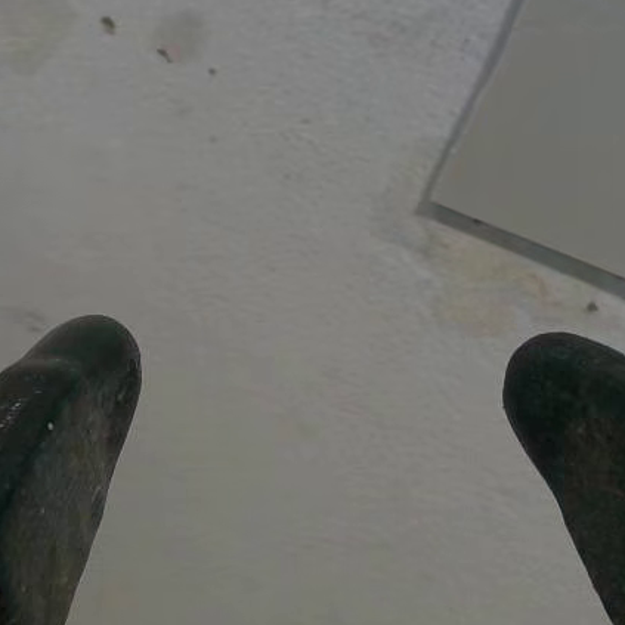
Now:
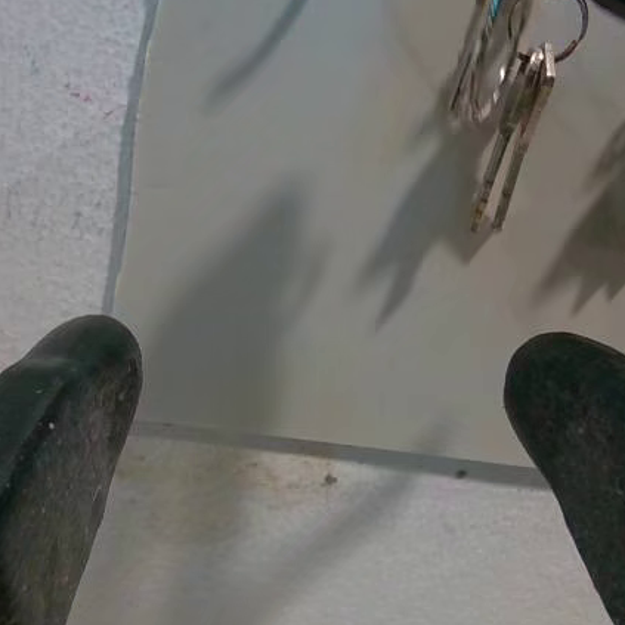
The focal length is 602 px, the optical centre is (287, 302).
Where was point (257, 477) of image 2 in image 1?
[531, 288]
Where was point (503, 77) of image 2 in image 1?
out of view
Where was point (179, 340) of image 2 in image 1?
[510, 152]
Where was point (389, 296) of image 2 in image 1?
out of view
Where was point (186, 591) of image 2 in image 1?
[442, 374]
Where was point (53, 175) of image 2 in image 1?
[459, 7]
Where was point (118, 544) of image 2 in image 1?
[405, 316]
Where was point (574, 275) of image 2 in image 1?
out of view
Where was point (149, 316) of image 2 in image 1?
[493, 129]
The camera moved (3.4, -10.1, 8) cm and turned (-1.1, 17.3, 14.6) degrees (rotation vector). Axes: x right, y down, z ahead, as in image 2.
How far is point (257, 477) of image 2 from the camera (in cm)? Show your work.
Same point in image 1: (531, 288)
Lens distortion: small
With the camera's turn undone = (531, 288) rotated by (1.1, -17.3, -14.6) degrees = (327, 243)
Parallax in y = 243 - 477 = -234 px
Pixels from centre = 243 - 302 = -59 px
Depth = (focal length × move down - pixels from centre × move ahead) / parallax = (602 × (-10.1) - (-59) × 8) / (-234) = (-6080.2 - (-472)) / (-234) = -5608.2 / (-234) = 24.0 cm
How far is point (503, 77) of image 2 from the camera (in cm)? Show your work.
Same point in image 1: out of view, so can't triangulate
Depth ≈ 18.5 cm
